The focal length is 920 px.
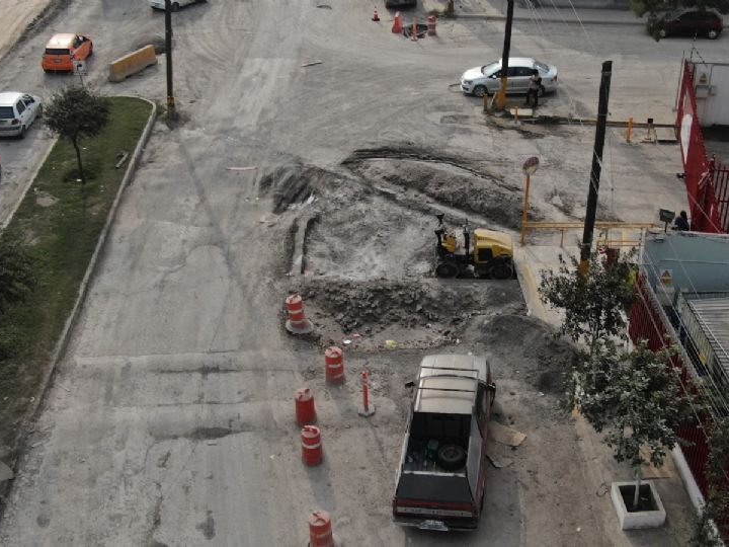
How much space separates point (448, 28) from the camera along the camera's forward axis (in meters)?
42.2

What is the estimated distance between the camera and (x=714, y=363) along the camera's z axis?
16379mm

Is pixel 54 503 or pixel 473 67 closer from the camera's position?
pixel 54 503

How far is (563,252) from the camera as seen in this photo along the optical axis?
2505cm

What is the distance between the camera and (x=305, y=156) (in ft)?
101

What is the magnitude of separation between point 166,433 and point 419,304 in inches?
277

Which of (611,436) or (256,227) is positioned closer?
(611,436)

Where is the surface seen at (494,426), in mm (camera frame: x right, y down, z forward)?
(2677, 3155, 18839)

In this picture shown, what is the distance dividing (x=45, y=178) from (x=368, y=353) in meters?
13.9

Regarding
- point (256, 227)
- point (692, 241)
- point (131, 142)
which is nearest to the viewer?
point (692, 241)

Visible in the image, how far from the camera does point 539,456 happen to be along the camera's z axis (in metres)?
18.1

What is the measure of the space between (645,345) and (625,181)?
14323 millimetres

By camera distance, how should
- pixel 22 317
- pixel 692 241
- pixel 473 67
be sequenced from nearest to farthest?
pixel 692 241 → pixel 22 317 → pixel 473 67

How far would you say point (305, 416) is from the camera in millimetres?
18978

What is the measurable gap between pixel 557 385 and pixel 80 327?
448 inches

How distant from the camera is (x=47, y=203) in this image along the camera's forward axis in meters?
27.9

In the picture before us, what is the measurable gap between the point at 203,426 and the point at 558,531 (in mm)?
7488

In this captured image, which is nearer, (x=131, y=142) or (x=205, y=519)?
(x=205, y=519)

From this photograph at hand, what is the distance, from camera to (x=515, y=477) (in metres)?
17.6

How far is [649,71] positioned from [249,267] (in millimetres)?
21267

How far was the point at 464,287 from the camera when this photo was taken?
23205mm

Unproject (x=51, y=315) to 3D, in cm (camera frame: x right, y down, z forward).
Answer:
(-760, 102, 2253)

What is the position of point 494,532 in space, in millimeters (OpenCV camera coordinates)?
(2323, 4617, 16348)
